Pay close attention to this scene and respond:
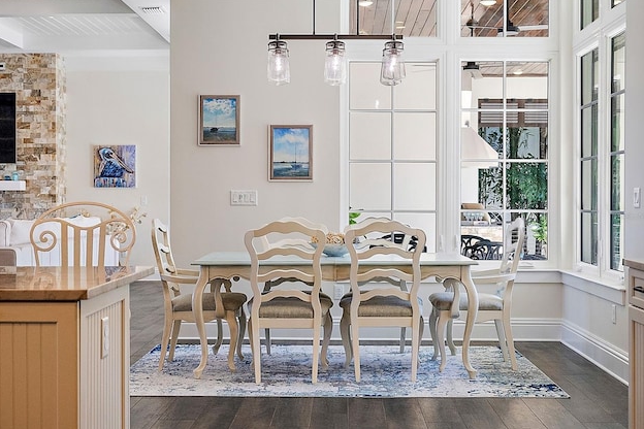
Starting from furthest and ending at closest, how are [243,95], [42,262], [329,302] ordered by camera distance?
[42,262] > [243,95] > [329,302]

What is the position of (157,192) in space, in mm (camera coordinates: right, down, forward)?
(-2453, -331, 10071)

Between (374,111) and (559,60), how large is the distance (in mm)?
1571

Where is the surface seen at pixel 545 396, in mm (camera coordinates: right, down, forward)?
(1286, 1048, 3880)

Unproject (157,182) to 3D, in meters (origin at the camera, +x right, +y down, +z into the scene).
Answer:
(-2.46, -0.49, 10.09)

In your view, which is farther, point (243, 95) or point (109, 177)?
point (109, 177)

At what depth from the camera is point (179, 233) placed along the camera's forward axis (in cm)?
551

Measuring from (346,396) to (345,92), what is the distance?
8.77ft

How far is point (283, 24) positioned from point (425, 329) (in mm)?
2794

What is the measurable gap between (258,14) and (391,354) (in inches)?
114

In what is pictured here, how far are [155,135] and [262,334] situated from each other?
5.41 meters

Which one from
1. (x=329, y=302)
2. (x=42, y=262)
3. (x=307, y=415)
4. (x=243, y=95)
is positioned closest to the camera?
(x=307, y=415)

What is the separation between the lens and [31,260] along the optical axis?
6066 millimetres

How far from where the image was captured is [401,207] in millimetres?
5623

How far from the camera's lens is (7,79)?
974cm

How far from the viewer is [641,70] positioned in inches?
154

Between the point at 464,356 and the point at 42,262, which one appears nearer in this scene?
the point at 464,356

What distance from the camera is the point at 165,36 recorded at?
8683 mm

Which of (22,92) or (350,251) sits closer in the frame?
(350,251)

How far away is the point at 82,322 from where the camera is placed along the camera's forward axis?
179cm

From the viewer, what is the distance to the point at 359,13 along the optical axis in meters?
5.63

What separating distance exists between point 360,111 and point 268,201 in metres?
1.07

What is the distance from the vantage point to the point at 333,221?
5484mm
